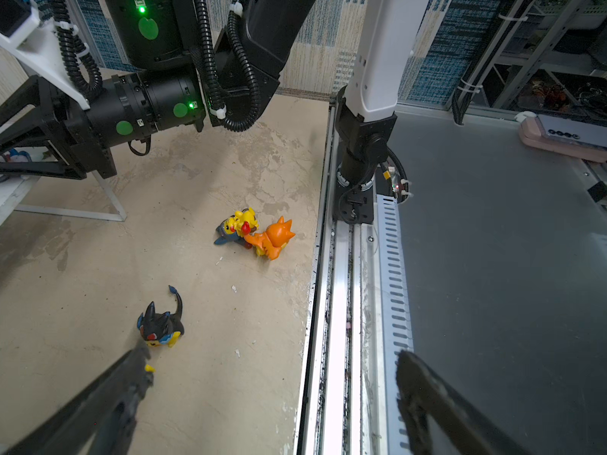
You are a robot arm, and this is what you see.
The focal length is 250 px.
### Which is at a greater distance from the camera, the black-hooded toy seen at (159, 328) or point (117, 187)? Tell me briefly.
Point (117, 187).

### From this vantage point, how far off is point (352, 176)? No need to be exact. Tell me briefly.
Point (352, 176) sits about 464mm away.

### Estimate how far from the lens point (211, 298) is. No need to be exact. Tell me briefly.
Depth: 352mm.

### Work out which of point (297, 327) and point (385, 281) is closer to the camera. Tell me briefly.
Point (297, 327).

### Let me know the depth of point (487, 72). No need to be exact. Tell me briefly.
Looks like 621mm.

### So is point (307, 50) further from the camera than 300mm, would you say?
yep

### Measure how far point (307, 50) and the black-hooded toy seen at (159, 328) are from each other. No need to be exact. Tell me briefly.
651mm or so.

